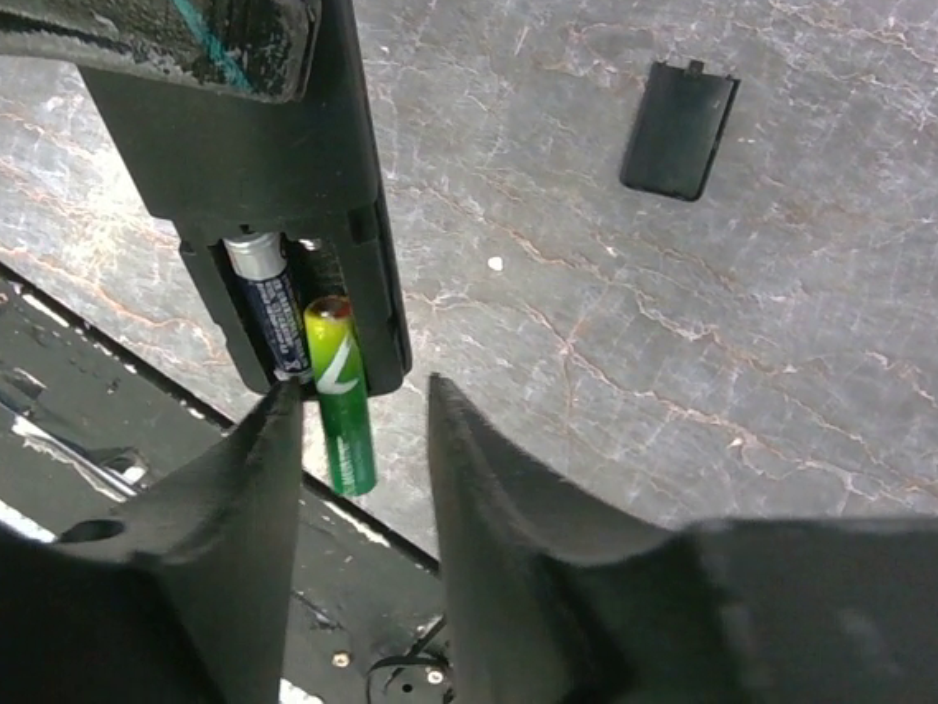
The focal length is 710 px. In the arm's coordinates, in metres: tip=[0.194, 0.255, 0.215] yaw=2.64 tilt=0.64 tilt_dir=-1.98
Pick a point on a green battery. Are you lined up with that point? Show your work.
Green battery: at (342, 408)
Where the gripper would land, going straight down: (364, 392)
Error right in the picture ≈ -0.004 m
Error up in the picture ≈ -0.001 m
Picture right, in the arm's axes = (cos(yaw), sin(yaw)) = (cos(2.64), sin(2.64)) = (-0.877, 0.481)
Picture up, in the arm's axes = (-sin(yaw), cos(yaw)) = (-0.481, -0.877)
Move = error right × picture right + error up × picture up = -0.004 × (-0.877, 0.481) + (-0.001) × (-0.481, -0.877) = (0.004, -0.001) m
Goal = tip + move = (0.194, 0.255) + (0.004, -0.001) = (0.198, 0.254) m
Length of the move = √(0.004² + (-0.001)²) = 0.004 m
Lined up (within 0.02 m)? 0.004 < 0.02, so yes
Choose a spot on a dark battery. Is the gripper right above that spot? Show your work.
Dark battery: at (266, 317)
Where the gripper would land, going straight down: (364, 392)
Error right in the picture ≈ -0.017 m
Error up in the picture ≈ 0.019 m
Picture right, in the arm's axes = (cos(yaw), sin(yaw)) = (cos(2.64), sin(2.64)) = (-0.877, 0.481)
Picture up, in the arm's axes = (-sin(yaw), cos(yaw)) = (-0.481, -0.877)
Move = error right × picture right + error up × picture up = -0.017 × (-0.877, 0.481) + 0.019 × (-0.481, -0.877) = (0.006, -0.025) m
Goal = tip + move = (0.194, 0.255) + (0.006, -0.025) = (0.200, 0.230) m
Length of the move = √(0.006² + (-0.025)²) = 0.026 m
Lined up (within 0.02 m)? 0.026 ≥ 0.02, so no
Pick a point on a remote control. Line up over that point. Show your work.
Remote control: at (236, 160)
Where the gripper would land, going straight down: (364, 392)
Error right in the picture ≈ -0.016 m
Error up in the picture ≈ 0.050 m
Picture right, in the arm's axes = (cos(yaw), sin(yaw)) = (cos(2.64), sin(2.64)) = (-0.877, 0.481)
Picture up, in the arm's axes = (-sin(yaw), cos(yaw)) = (-0.481, -0.877)
Move = error right × picture right + error up × picture up = -0.016 × (-0.877, 0.481) + 0.050 × (-0.481, -0.877) = (-0.010, -0.052) m
Goal = tip + move = (0.194, 0.255) + (-0.010, -0.052) = (0.184, 0.203) m
Length of the move = √((-0.010)² + (-0.052)²) = 0.053 m
Lined up before the move (within 0.02 m)? 0.053 ≥ 0.02, so no
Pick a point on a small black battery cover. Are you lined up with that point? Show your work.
Small black battery cover: at (680, 127)
Where the gripper would land, going straight down: (364, 392)
Error right in the picture ≈ 0.129 m
Error up in the picture ≈ 0.055 m
Picture right, in the arm's axes = (cos(yaw), sin(yaw)) = (cos(2.64), sin(2.64)) = (-0.877, 0.481)
Picture up, in the arm's axes = (-sin(yaw), cos(yaw)) = (-0.481, -0.877)
Move = error right × picture right + error up × picture up = 0.129 × (-0.877, 0.481) + 0.055 × (-0.481, -0.877) = (-0.140, 0.014) m
Goal = tip + move = (0.194, 0.255) + (-0.140, 0.014) = (0.054, 0.269) m
Length of the move = √((-0.140)² + 0.014²) = 0.141 m
Lined up (within 0.02 m)? 0.141 ≥ 0.02, so no
